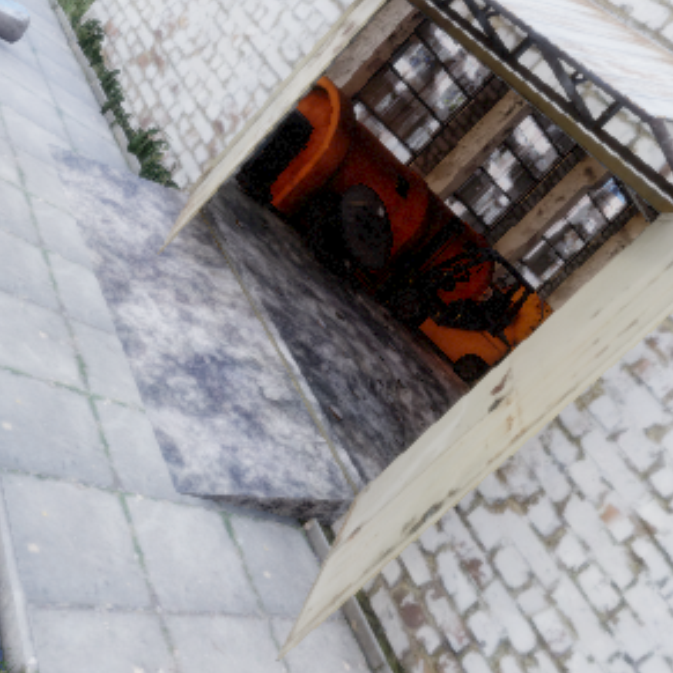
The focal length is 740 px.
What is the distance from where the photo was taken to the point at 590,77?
536cm

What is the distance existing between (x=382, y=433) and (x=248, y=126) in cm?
461

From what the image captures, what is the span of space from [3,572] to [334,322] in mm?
7463

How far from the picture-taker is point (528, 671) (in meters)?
5.62

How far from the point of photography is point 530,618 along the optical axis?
5.76m

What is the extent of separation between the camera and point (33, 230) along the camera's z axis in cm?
754

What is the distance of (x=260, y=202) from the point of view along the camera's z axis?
44.5 feet

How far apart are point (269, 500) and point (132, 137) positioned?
719 cm

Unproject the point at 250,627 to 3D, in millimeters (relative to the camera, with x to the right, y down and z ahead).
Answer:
(-587, 2104, 5321)

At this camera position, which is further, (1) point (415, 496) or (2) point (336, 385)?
(2) point (336, 385)

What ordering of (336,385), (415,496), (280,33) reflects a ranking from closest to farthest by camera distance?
(415,496) → (336,385) → (280,33)

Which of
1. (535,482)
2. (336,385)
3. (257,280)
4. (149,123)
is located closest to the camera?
(535,482)

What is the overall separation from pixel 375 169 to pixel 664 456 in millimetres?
10032

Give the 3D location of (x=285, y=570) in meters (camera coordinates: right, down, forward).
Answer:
(-0.39, 1.97, 6.18)

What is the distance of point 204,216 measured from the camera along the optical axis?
10.5 metres

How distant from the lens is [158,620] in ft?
15.6

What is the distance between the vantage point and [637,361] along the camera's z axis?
5922 mm

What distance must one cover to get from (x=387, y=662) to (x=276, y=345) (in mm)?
3934

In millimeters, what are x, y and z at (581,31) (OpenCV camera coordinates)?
(2080, -2545, 6127)

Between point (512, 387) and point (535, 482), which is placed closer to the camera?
point (512, 387)

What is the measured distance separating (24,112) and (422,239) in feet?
27.9

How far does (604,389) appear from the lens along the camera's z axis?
602 cm

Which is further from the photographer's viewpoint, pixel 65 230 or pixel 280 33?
pixel 280 33
